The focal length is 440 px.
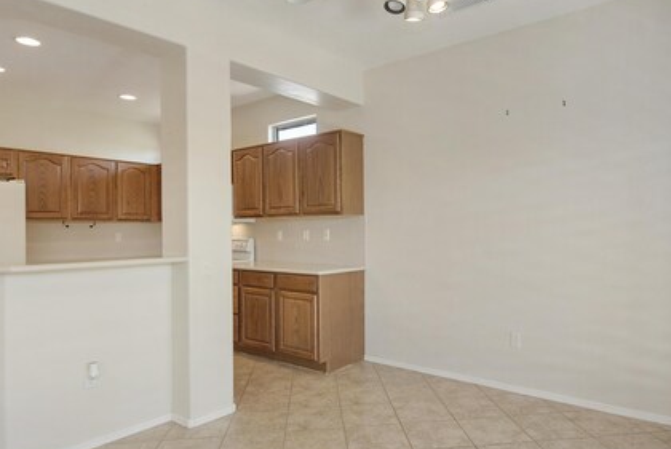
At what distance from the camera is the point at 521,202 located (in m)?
3.24

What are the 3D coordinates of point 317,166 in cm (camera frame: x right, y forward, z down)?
(-15, 420, -53)

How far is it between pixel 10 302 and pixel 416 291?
2.79 metres

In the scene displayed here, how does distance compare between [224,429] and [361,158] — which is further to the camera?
[361,158]

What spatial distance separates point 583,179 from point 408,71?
1.78m

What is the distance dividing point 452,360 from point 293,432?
5.09 ft

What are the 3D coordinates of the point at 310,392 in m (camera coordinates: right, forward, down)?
(-0.18, 3.36, 1.29)

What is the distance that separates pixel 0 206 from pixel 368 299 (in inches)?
135

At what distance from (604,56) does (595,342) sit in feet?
6.34

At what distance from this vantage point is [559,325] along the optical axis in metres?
3.04

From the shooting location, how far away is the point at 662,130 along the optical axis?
2642 mm

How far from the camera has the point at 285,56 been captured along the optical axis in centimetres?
348

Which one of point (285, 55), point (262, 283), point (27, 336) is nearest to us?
point (27, 336)

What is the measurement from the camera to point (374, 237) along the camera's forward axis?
418 cm

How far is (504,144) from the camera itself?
334 centimetres

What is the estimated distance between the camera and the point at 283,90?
3769 mm

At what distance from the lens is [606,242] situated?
2.85 metres

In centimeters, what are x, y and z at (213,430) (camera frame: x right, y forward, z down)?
(-74, 276, 128)

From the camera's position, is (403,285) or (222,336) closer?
(222,336)

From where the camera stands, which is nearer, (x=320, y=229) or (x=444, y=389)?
(x=444, y=389)

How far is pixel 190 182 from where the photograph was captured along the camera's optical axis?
2.89 meters

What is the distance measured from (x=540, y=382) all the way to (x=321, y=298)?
6.05ft

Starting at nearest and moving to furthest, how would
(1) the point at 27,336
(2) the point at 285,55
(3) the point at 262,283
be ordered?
(1) the point at 27,336, (2) the point at 285,55, (3) the point at 262,283
